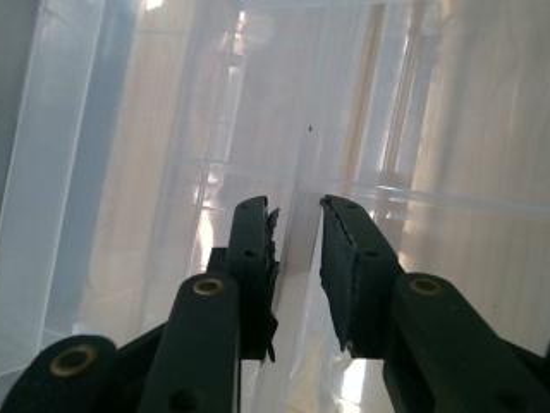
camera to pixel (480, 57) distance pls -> 0.254 m
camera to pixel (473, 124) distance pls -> 0.252 m
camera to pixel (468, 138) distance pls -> 0.253 m
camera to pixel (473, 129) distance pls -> 0.252 m
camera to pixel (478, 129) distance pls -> 0.251 m
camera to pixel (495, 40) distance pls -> 0.251 m
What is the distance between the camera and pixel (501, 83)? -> 0.248 m
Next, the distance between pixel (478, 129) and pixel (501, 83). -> 0.032 m
